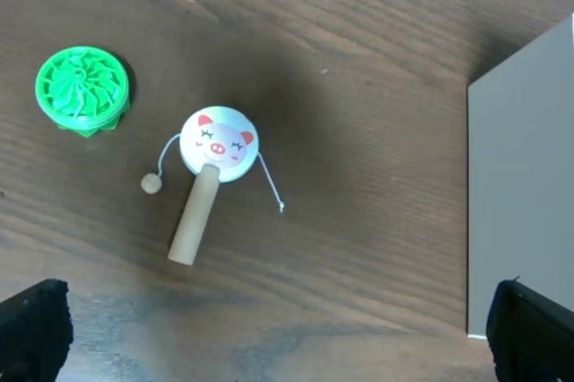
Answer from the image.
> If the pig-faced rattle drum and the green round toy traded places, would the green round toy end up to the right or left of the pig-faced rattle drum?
right
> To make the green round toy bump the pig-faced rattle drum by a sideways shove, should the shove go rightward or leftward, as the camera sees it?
rightward
